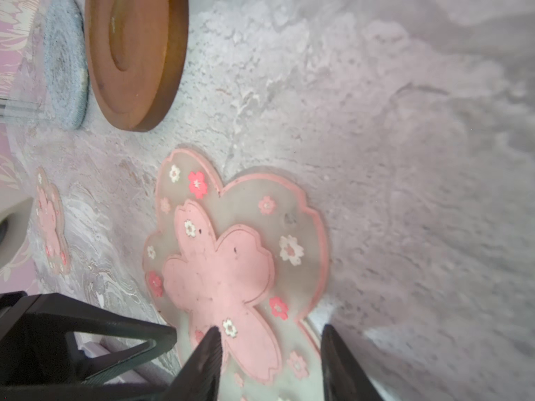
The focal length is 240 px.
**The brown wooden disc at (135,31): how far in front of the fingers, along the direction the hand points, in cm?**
10.6 cm

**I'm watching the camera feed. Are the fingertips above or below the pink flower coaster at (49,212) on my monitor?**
below

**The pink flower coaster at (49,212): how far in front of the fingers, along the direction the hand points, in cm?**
23.9 cm

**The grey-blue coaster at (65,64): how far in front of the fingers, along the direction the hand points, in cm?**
18.6 cm

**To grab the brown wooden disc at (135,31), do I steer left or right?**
left

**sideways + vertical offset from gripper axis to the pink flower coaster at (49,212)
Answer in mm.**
left by 313 mm / down by 74 mm

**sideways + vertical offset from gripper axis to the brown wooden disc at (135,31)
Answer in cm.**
left by 7.6 cm / up by 11.0 cm

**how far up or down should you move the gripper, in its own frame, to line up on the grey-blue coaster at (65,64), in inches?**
up by 3.8 in

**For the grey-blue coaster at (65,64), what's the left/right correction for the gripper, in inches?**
left by 7.2 in

